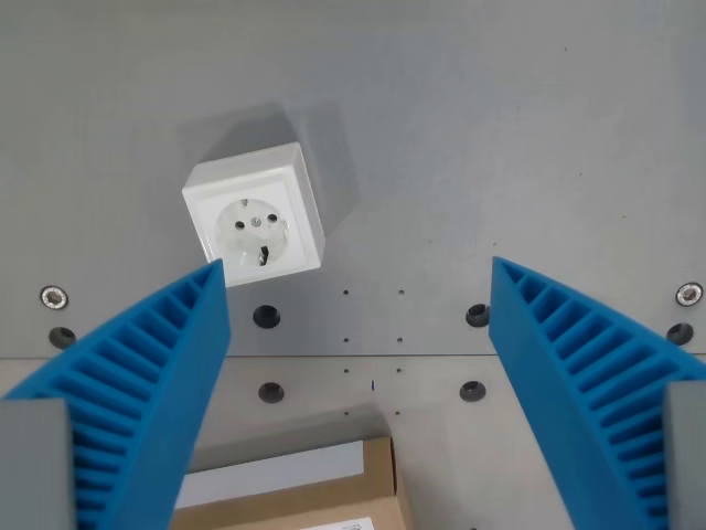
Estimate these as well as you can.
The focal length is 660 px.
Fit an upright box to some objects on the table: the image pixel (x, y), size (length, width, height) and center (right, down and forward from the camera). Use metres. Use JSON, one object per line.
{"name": "white power socket", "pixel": [257, 213], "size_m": [0.064, 0.061, 0.049], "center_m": [-0.053, -0.031, 0.381]}

